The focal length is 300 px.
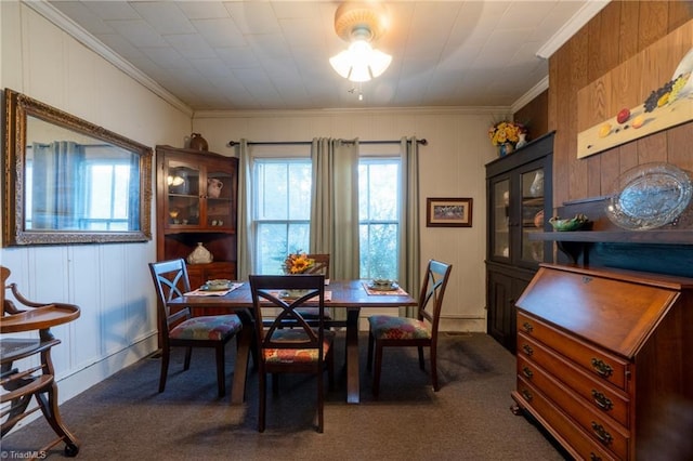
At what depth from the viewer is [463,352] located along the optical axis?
297 centimetres

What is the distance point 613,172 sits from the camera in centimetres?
183

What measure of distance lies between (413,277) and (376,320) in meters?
1.20

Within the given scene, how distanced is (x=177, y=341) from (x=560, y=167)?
3114 millimetres

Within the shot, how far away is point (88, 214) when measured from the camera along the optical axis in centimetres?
230

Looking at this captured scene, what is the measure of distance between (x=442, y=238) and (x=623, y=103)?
2089mm

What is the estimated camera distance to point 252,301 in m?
1.80

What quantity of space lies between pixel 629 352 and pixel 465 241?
8.13 ft

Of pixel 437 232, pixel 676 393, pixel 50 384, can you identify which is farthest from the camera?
pixel 437 232

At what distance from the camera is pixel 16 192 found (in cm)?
178

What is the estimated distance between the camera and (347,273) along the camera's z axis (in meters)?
3.53

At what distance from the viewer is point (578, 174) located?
2127 millimetres

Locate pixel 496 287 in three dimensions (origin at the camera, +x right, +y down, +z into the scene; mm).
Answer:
(1633, 619, 3303)

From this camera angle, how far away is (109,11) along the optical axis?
2.02m

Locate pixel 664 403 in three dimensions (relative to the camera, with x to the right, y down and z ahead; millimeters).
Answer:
(1235, 671, 1179)

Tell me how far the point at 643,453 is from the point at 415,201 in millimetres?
2678

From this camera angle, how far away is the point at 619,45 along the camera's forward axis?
183 cm

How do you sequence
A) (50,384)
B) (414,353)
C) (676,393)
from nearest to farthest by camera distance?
1. (676,393)
2. (50,384)
3. (414,353)

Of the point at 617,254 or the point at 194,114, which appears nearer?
the point at 617,254

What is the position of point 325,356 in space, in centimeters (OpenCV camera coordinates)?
(-14, 83, 200)

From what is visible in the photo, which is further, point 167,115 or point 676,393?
point 167,115

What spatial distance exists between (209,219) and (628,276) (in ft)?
11.6

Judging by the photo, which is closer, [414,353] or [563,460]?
[563,460]
